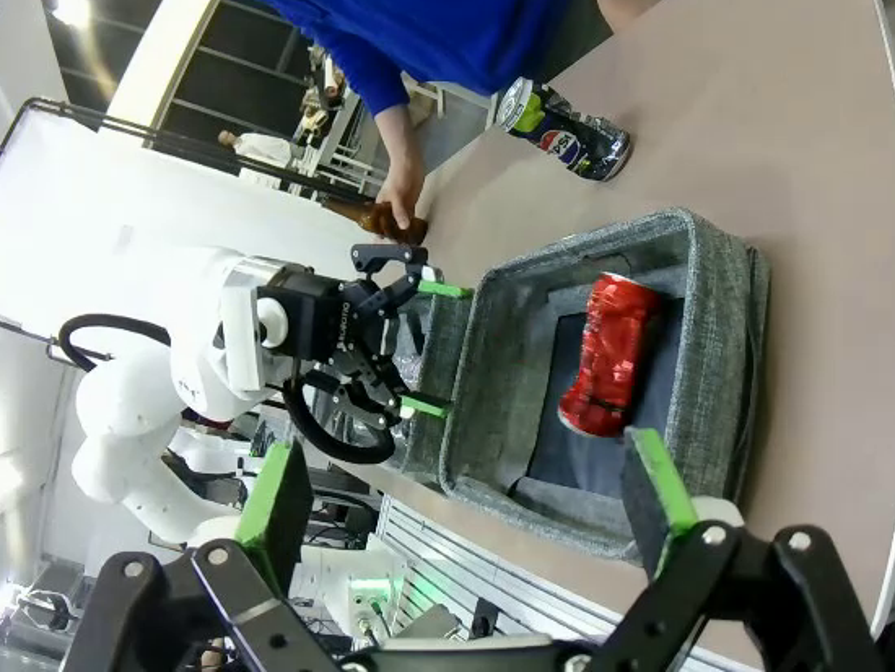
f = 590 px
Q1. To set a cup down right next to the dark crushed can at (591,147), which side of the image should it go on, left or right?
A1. right

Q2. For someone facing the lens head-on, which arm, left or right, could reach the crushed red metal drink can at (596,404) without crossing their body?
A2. left

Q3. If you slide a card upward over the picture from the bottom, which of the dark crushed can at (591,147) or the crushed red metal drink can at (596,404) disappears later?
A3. the dark crushed can

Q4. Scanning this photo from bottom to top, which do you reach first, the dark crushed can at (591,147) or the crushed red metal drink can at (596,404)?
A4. the crushed red metal drink can

